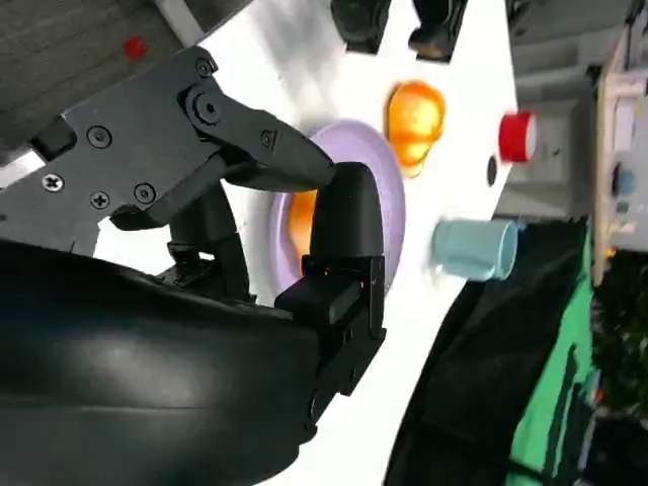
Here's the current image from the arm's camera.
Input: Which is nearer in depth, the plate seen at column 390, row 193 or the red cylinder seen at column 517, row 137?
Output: The plate
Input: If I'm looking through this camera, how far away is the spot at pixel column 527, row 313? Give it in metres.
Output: 1.008 m
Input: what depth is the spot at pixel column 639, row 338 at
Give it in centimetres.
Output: 407.3 cm
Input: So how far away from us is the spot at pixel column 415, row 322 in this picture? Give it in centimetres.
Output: 56.2 cm
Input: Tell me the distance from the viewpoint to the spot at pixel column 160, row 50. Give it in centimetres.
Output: 89.2 cm
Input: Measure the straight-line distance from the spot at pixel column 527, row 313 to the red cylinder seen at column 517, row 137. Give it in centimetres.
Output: 48.6 cm
